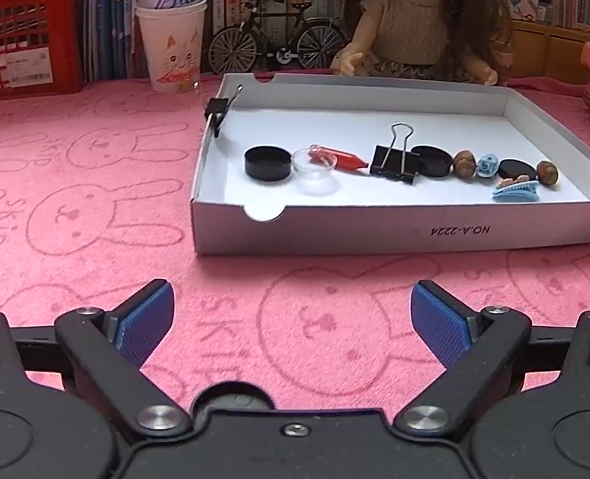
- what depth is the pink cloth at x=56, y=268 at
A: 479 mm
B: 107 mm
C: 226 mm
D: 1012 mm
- C: 226 mm
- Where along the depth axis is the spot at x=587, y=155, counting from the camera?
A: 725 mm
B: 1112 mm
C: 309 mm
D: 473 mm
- C: 309 mm
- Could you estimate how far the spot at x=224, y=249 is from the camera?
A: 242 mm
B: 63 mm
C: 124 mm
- A: 242 mm
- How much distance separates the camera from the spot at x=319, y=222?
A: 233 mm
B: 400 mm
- A: 233 mm
